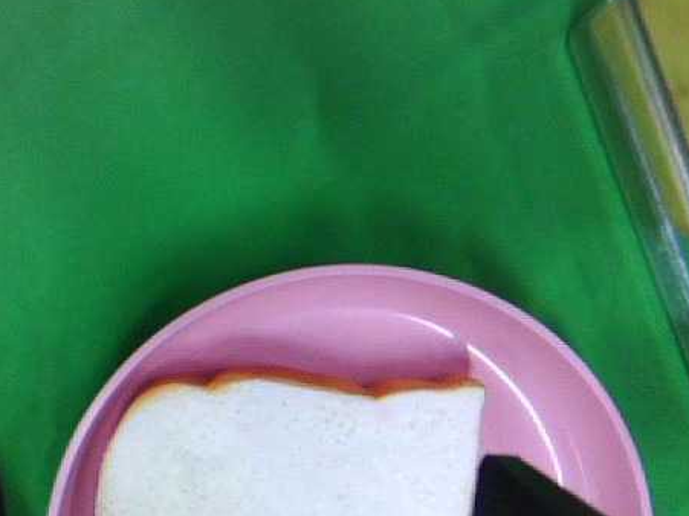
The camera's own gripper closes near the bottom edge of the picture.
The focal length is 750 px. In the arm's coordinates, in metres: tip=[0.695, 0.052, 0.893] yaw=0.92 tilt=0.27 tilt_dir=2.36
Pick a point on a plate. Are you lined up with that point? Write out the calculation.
Plate: pixel (367, 324)
Spot straight below the gripper: (213, 366)
Gap right in the image ≈ 0.055 m
Gap up in the image ≈ 0.015 m
Image right, in the arm's axes = (cos(yaw), sin(yaw)) = (cos(0.92), sin(0.92)) = (0.606, 0.796)
Image up, in the arm's axes = (-sin(yaw), cos(yaw)) = (-0.796, 0.606)
Move = gap right × image right + gap up × image up = 0.055 × (0.606, 0.796) + 0.015 × (-0.796, 0.606) = (0.021, 0.053) m
New position = tip + move = (0.695, 0.052) + (0.021, 0.053) = (0.716, 0.105) m
Length of the move = √(0.021² + 0.053²) = 0.057 m
Lined up (within 0.02 m)? 0.057 ≥ 0.02, so no
